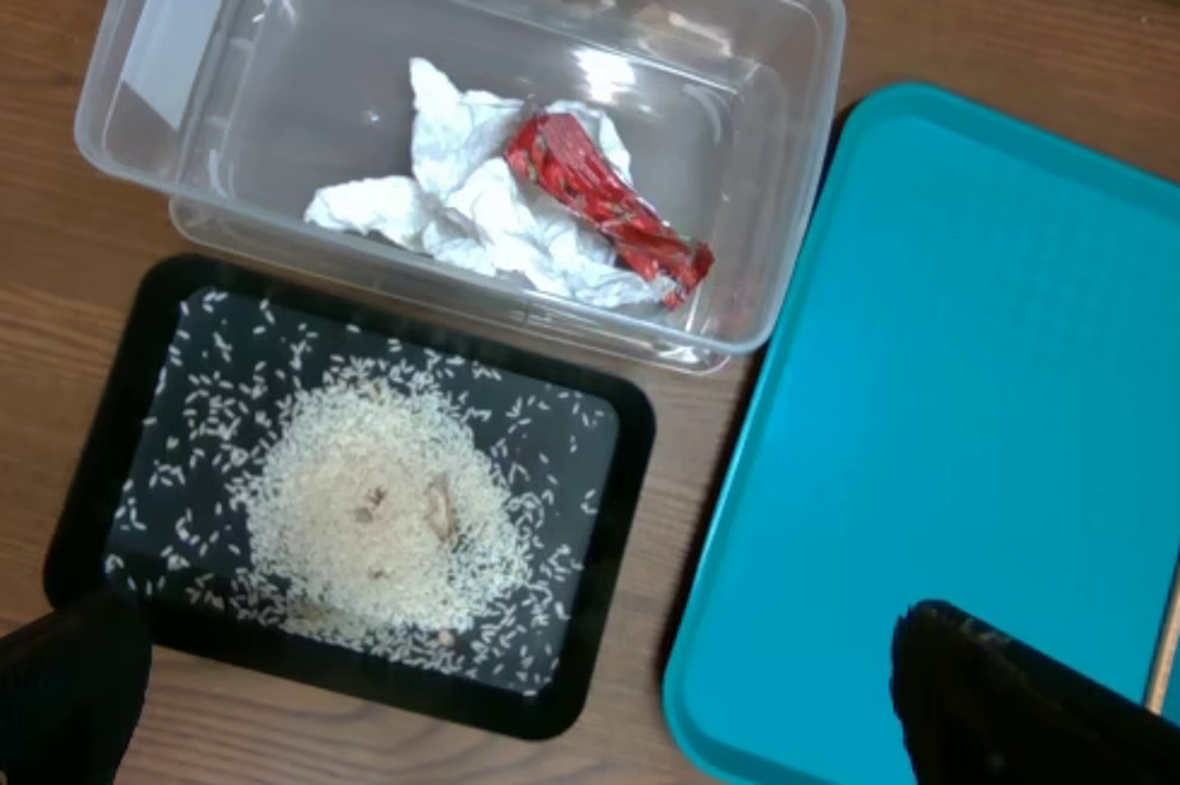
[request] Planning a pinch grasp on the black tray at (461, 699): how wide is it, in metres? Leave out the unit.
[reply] 0.199
